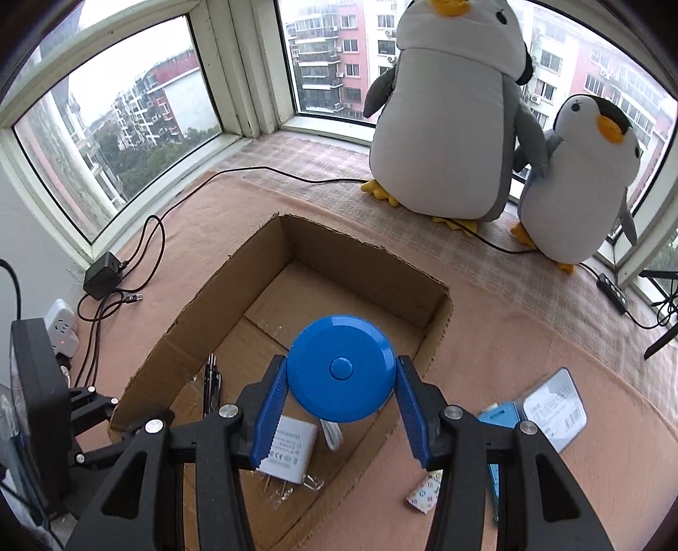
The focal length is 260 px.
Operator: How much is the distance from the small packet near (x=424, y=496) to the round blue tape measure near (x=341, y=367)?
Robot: about 143mm
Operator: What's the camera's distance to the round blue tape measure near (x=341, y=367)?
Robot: about 108mm
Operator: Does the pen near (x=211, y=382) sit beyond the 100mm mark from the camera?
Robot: yes
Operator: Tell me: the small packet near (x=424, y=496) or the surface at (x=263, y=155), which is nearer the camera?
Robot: the small packet near (x=424, y=496)
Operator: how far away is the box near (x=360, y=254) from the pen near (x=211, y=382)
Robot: about 166mm
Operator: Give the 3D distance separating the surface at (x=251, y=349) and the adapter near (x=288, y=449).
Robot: about 100mm
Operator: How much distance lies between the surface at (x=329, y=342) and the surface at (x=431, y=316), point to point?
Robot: about 122mm
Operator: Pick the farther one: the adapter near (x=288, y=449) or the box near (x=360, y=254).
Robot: the box
